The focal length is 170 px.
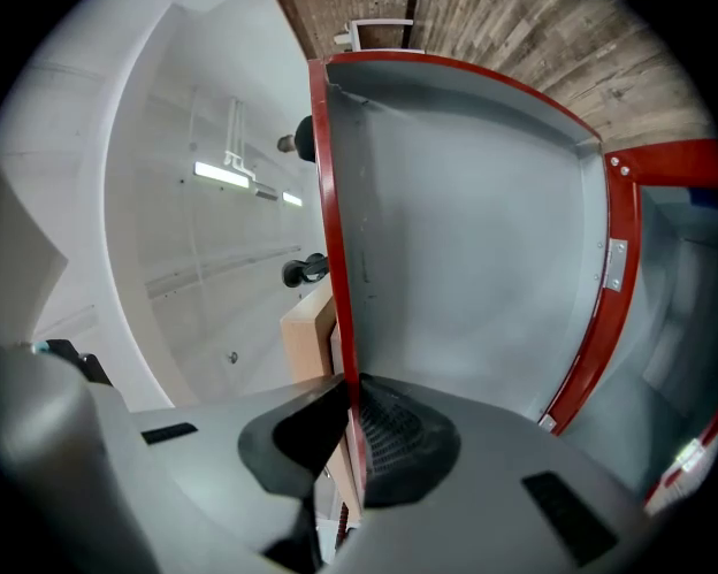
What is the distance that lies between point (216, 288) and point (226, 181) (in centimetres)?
186.3

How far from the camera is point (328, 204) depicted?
0.253 feet

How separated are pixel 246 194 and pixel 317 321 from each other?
14.950ft

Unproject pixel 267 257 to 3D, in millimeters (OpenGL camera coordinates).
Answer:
(-2431, 806, -4282)

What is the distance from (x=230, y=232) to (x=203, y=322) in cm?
181.9

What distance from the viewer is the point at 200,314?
228.0 centimetres

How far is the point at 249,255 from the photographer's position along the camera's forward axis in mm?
3563

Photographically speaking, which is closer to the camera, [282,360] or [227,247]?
[227,247]

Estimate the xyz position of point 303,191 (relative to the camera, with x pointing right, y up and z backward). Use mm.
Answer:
(-1922, 3328, -5462)

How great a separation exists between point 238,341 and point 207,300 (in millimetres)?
1165

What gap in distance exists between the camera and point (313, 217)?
593.9 centimetres

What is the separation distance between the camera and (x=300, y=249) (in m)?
6.33

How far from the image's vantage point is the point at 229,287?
2.99 m

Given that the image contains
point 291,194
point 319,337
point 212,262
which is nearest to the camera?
point 319,337

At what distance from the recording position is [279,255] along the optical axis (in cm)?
489.1

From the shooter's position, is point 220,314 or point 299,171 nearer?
point 220,314

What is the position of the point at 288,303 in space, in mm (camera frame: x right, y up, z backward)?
(-2327, -527, -5462)

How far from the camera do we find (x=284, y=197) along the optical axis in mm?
4080

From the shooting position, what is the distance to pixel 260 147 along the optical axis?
9.907 feet

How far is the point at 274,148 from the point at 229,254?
2894 millimetres

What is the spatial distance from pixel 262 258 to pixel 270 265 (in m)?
0.47

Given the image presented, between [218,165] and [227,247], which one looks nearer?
[218,165]

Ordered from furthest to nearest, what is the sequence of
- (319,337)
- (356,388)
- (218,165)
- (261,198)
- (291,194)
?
(291,194), (261,198), (218,165), (319,337), (356,388)
